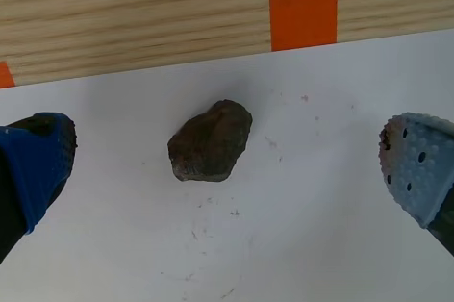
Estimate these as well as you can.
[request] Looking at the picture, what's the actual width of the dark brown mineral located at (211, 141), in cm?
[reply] Side to side, the width of the dark brown mineral located at (211, 141) is about 2.1 cm.
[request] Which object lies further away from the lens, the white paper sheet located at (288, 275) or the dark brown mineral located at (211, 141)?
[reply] Between the white paper sheet located at (288, 275) and the dark brown mineral located at (211, 141), the one lying at greater depth is the white paper sheet.
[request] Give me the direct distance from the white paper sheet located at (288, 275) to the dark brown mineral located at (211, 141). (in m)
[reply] The straight-line distance between the white paper sheet located at (288, 275) and the dark brown mineral located at (211, 141) is 0.080 m.
